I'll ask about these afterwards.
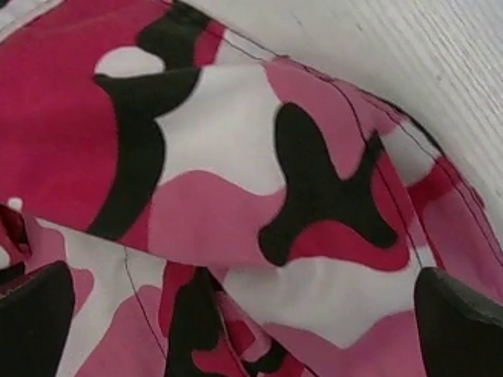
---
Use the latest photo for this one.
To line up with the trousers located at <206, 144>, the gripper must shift left.
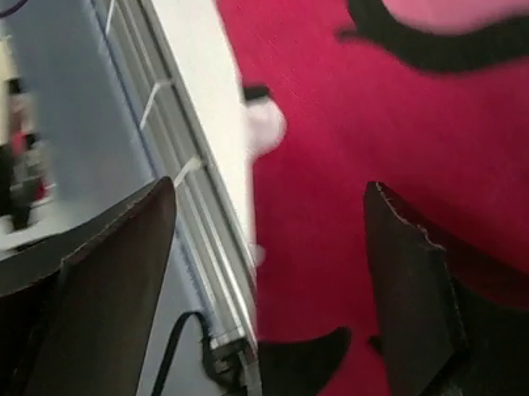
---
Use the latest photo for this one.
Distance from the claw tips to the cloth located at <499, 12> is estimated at 8 cm.
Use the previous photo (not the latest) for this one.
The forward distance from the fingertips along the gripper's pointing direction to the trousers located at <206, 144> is 10 cm.
